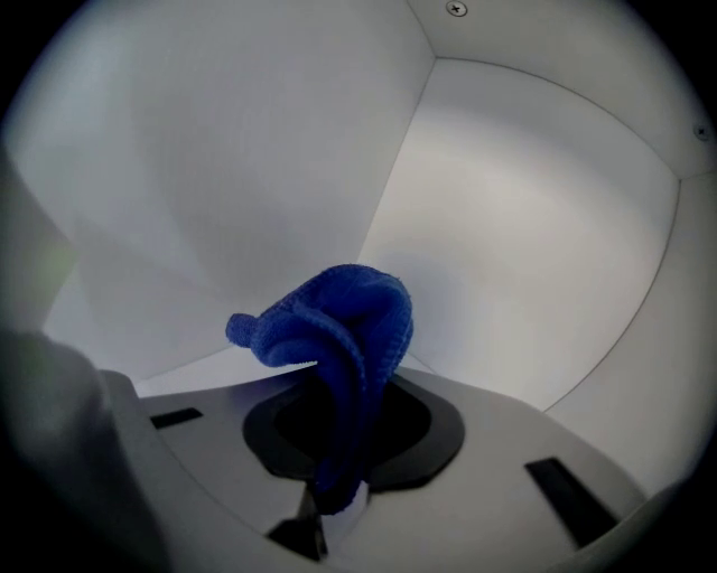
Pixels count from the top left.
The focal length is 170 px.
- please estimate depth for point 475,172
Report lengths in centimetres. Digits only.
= 9.9
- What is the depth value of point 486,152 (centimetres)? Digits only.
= 9.0
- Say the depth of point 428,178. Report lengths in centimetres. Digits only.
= 12.2
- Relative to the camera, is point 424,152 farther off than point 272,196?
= Yes
